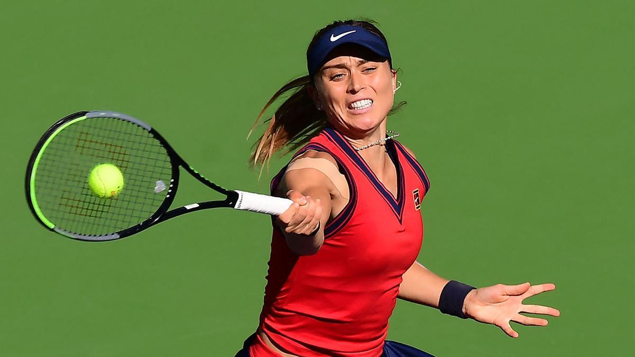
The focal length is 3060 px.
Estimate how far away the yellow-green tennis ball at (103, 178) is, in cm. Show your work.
Endpoints: (87, 180), (124, 180)
True size ≈ 17.3 cm
Size in the image = 124 − 87 = 37 px
Depth = focal length × true size / size in the image = 3060 × 17.3 / 37 = 1430.8 cm
